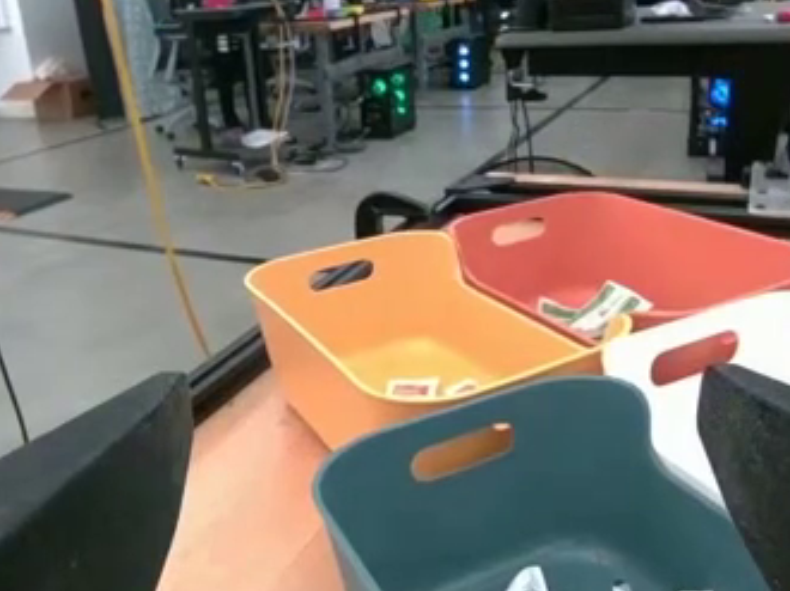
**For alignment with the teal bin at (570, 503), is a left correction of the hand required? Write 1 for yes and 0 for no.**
0

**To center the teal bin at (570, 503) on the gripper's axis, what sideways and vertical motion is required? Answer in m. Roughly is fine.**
0.08 meters right, 0.16 meters down

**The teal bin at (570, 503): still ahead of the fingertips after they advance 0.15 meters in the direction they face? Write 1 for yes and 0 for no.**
1

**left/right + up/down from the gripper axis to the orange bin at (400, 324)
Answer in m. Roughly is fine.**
0.01 meters right, 0.17 meters down

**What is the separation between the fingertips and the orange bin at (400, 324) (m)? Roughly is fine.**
0.42 meters

